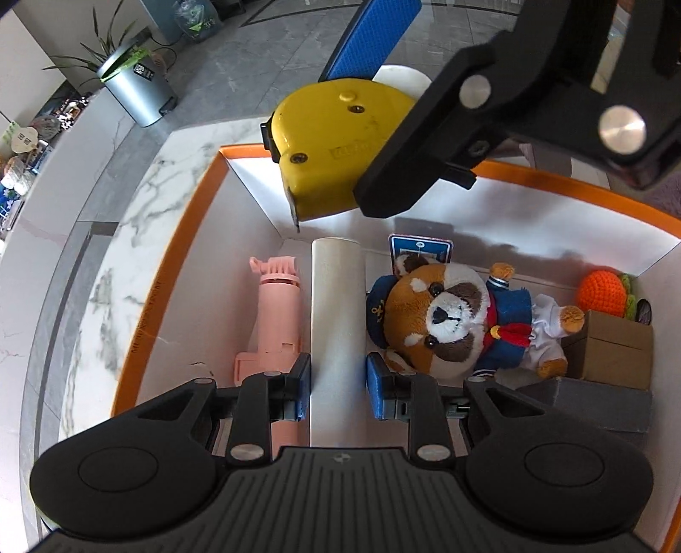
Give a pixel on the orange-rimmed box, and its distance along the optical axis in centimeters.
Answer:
(179,264), 16.3 centimeters

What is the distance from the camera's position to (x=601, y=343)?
12.5cm

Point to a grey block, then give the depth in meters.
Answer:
[596, 404], 0.104 meters

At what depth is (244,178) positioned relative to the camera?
0.20m

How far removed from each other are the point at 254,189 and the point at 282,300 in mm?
82

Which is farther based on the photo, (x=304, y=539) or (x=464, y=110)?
(x=464, y=110)

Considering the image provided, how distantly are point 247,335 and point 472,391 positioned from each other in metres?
0.20

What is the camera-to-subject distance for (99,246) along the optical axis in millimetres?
972

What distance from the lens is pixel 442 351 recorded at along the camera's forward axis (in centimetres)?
16.3

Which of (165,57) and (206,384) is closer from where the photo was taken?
(206,384)

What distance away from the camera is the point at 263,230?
241 millimetres

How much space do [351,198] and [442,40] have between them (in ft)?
4.75

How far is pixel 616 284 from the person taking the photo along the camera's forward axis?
14.5 cm

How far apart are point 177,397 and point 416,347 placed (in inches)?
4.91

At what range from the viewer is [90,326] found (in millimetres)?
299

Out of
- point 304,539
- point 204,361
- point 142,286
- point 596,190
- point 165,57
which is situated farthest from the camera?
point 165,57

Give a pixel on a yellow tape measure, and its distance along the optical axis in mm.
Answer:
[328,141], 95 mm

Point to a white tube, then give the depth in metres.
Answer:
(337, 315), 0.138 metres

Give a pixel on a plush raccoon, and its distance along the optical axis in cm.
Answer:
(451, 319), 16.2 cm

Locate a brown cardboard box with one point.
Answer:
(613, 349)

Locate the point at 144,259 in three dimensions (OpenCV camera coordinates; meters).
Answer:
(-0.225, -0.027, 0.311)

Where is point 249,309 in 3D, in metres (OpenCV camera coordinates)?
(-0.072, 0.021, 0.240)

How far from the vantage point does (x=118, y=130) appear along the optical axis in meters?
1.20
